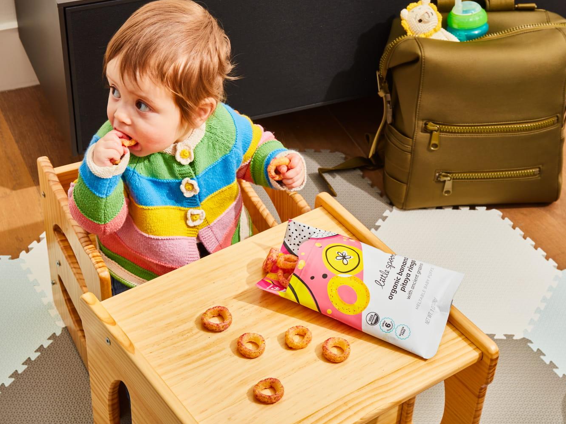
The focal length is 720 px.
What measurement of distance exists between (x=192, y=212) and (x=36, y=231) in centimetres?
68

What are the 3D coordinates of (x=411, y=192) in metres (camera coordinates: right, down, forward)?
(0.30, -0.05, 1.71)

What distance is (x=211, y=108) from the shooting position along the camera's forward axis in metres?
1.07

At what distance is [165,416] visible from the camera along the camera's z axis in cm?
86

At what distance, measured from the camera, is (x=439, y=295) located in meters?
0.93

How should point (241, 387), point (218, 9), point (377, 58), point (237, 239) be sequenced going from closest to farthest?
point (241, 387)
point (237, 239)
point (218, 9)
point (377, 58)

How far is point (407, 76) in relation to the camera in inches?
62.7

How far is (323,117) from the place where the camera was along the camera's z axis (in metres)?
2.05

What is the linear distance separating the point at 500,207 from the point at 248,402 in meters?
1.12

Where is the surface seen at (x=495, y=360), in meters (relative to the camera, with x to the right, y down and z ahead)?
(0.27, 0.19, 0.92)

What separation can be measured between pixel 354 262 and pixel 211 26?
39 cm

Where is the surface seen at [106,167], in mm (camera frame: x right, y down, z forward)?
(-239, -61, 984)

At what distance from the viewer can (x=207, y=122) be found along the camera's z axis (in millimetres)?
1122

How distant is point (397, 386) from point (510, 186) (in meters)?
0.98

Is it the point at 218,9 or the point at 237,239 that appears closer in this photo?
the point at 237,239

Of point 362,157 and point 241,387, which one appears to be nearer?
point 241,387

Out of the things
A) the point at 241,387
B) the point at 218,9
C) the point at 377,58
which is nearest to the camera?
the point at 241,387

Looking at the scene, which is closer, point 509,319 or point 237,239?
point 237,239

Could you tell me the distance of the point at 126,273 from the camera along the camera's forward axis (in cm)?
119

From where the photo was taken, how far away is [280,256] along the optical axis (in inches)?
39.3

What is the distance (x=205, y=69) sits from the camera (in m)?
1.02

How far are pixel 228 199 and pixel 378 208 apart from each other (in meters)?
0.66

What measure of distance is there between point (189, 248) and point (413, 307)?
400 mm
